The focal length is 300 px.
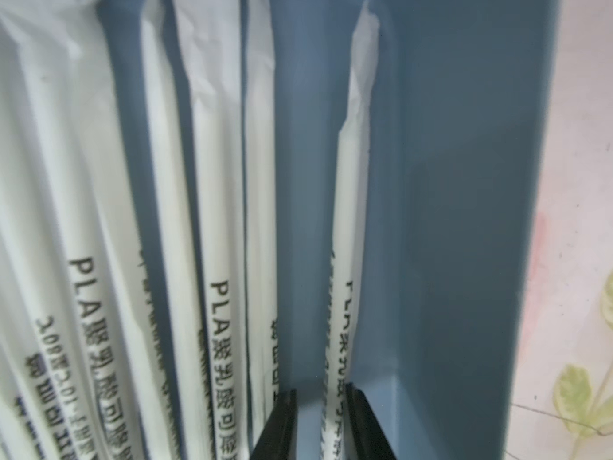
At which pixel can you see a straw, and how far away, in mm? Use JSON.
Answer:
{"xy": [351, 186], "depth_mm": 85}

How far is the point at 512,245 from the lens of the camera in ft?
0.194

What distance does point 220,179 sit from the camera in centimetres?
7.8

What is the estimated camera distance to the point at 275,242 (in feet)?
0.286

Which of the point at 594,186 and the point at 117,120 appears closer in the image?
the point at 117,120

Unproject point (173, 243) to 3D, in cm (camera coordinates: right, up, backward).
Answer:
(-3.4, -0.3, -7.7)

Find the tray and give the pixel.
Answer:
(471, 208)

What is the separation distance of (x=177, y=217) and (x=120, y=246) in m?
0.016

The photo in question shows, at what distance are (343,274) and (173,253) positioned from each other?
48 mm

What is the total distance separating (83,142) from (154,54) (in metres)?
0.024

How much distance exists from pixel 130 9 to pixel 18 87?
29 mm

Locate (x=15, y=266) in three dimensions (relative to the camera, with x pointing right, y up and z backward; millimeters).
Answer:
(-70, -8, -73)

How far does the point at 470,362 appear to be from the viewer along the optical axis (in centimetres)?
7.4

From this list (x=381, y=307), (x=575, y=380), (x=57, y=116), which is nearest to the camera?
(x=57, y=116)

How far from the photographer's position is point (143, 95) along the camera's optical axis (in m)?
0.073

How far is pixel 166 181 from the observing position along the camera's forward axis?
7.4 centimetres

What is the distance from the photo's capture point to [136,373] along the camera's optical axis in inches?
3.26

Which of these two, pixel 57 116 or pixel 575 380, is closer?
pixel 57 116

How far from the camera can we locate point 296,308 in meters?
0.095
